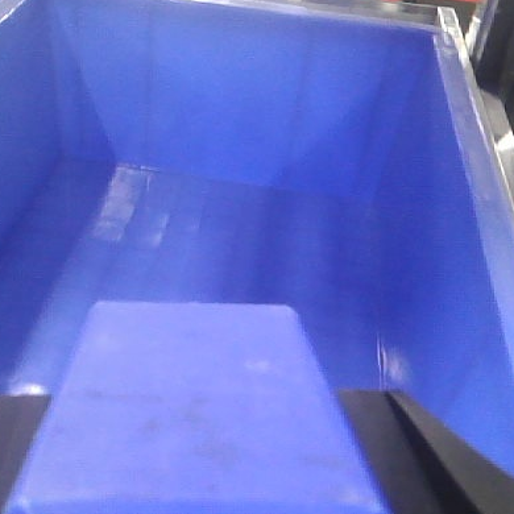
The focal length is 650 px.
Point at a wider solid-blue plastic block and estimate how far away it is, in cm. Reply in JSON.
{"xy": [195, 464], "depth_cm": 7.2}
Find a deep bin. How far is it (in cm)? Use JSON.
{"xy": [110, 142], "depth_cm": 63.6}
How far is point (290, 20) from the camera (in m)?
0.541
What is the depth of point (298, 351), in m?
0.096
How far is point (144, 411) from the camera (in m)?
0.081
